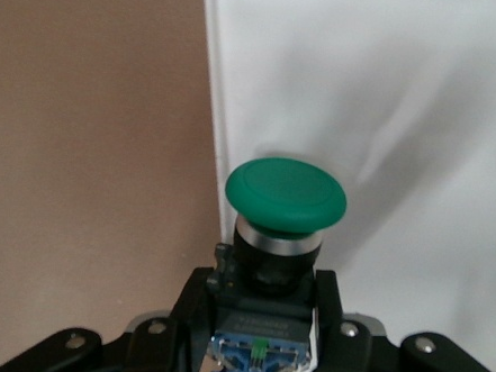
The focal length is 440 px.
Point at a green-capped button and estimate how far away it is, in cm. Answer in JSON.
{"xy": [288, 197], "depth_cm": 13.3}
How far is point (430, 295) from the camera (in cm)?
22.3
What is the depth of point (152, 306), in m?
0.262
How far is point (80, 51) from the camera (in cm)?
20.6
